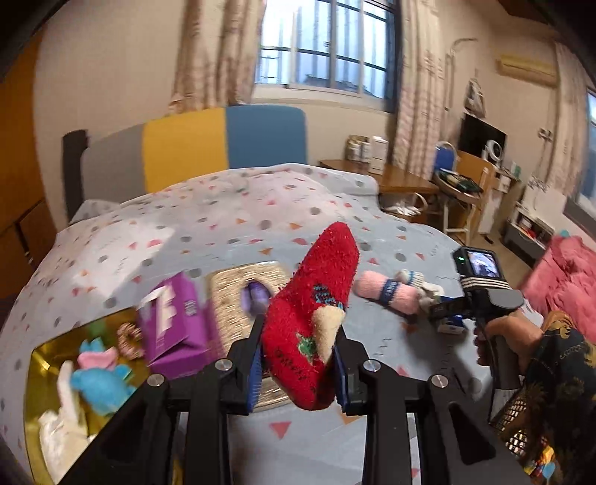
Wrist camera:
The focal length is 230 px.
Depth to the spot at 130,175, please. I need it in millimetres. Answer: 764
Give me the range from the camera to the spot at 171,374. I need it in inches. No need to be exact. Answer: 7
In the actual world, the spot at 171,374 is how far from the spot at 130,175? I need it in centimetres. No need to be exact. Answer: 98
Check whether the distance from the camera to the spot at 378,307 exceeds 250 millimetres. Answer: yep
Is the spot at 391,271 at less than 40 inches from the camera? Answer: yep
